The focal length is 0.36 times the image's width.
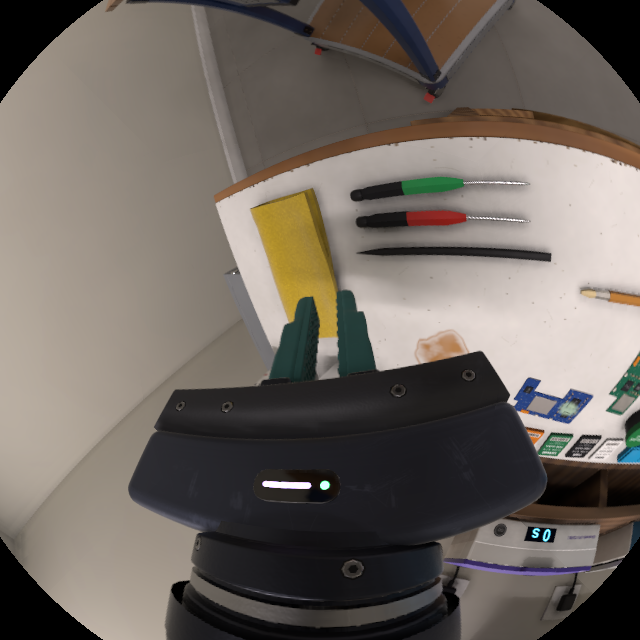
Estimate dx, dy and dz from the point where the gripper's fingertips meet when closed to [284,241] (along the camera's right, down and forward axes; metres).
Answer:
(-0.039, -0.066, 0.059)

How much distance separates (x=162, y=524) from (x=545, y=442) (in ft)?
2.81

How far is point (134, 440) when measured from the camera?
2.113ft

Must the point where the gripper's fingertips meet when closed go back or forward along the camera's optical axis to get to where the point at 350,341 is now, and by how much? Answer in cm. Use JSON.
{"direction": "back", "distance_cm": 5.3}

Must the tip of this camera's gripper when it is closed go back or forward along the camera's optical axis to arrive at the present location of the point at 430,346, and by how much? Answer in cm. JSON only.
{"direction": "forward", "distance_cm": 4.2}

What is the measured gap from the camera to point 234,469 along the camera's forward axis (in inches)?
1.78

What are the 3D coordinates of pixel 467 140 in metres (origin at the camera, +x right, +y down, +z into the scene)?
(0.088, -0.108, 0.090)

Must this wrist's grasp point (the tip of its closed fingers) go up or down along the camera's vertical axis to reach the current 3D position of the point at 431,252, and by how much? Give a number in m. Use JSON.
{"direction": "up", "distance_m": 0.038}

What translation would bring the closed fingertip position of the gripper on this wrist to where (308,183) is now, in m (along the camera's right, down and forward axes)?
(-0.015, -0.105, 0.019)

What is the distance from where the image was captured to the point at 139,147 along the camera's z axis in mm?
618

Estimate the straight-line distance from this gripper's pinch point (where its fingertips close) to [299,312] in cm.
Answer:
2.7

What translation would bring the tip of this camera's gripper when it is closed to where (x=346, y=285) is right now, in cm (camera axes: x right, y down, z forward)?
(1.9, -2.3, 6.1)

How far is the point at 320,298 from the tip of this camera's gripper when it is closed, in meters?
0.08

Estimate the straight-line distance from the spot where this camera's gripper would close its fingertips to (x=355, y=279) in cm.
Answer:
6.4

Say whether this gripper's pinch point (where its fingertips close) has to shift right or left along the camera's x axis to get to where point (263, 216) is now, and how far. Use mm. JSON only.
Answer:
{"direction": "left", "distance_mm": 58}

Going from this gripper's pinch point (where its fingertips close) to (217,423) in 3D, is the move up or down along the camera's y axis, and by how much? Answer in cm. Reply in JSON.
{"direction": "down", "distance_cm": 3.9}

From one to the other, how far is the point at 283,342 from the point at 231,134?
144.4 cm

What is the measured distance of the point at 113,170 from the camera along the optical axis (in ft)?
1.85

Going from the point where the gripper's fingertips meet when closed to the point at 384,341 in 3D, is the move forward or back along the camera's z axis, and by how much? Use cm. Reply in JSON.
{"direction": "forward", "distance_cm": 7.3}

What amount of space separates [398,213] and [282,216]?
0.10 meters
